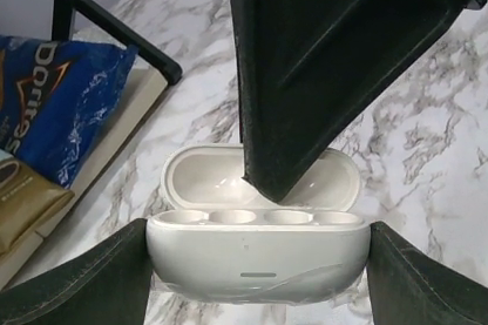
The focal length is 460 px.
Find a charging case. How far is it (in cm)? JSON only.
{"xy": [228, 245], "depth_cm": 12.6}
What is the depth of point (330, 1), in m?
0.127
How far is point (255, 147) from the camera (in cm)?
14.5
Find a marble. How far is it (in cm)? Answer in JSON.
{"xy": [458, 147], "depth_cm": 41.3}
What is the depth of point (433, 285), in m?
0.092
